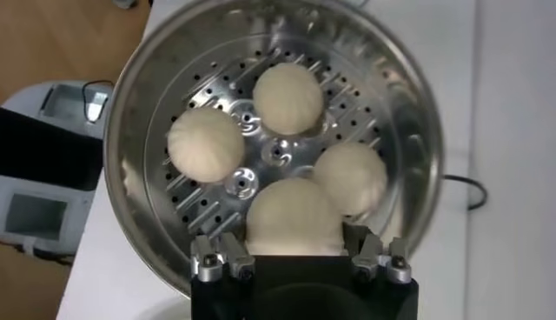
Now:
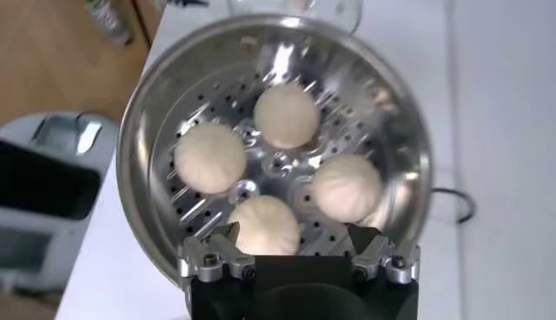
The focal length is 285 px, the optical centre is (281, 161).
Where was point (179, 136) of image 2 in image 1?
[174, 119]
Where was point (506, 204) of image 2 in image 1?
[522, 192]
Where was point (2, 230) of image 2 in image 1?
[19, 197]
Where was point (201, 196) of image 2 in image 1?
[197, 184]
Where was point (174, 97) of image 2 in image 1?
[168, 77]
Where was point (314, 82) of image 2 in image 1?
[319, 61]
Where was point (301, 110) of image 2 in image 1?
[304, 92]
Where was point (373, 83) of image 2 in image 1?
[383, 62]
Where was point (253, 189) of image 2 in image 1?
[251, 177]
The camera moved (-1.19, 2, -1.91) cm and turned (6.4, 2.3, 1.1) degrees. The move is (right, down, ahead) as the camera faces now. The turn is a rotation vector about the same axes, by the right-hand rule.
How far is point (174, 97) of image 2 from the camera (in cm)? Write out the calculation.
In image 1: (168, 77)
Lens distortion: small
Corrected for the turn = (168, 77) rotated by (-6.4, -2.3, -1.1) degrees = (156, 112)
Shift in x = 156 - 174 = -18 px
Pixels from centre = 156 - 281 = -125 px
Depth = (focal length * move right - pixels from centre * move ahead) / shift = (285 * (-1.19) - (-125) * (-1.91)) / (-18) = (-339.15 - 238.75) / (-18) = -577.9 / (-18) = 32.1 cm
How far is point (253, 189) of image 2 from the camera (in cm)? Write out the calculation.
In image 1: (251, 177)
Lens distortion: small
Corrected for the turn = (251, 177) rotated by (-6.4, -2.3, -1.1) degrees = (240, 210)
Shift in y = 210 - 189 = 21 px
Pixels from centre = 210 - 161 = 49 px
Depth = (focal length * move down - pixels from centre * move ahead) / shift = (285 * 2 - 49 * (-1.91)) / 21 = (570 - (-93.59)) / 21 = 663.59 / 21 = 31.6 cm
